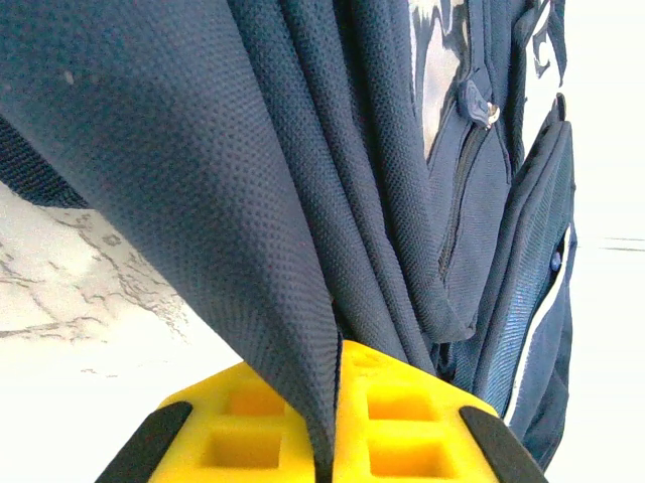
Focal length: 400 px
How much distance lies between the spot at pixel (614, 371) and the spot at pixel (584, 152), point to point (inches)? Tell me briefly. -> Best guess: 13.5 inches.
closer one? the spot at pixel (459, 445) / the spot at pixel (213, 352)
Tell me briefly. -> The spot at pixel (459, 445), by the look of it.
What is the distance between the camera and the spot at pixel (46, 302) (inches)? Tell me briefly. -> It's roughly 4.7 inches from the lens.
Estimate the distance between the camera and the spot at pixel (36, 226). I need it in inches. Tell me briefly. -> Looks like 4.6 inches.
From where this photo was taken, how far away is the spot at pixel (212, 398) (inches)? Tell me briefly. -> Approximately 2.6 inches.
how far away is the spot at pixel (614, 371) from the camera in this shot
I need it in inches. Tell me briefly. -> The spot at pixel (614, 371) sits about 23.9 inches away.
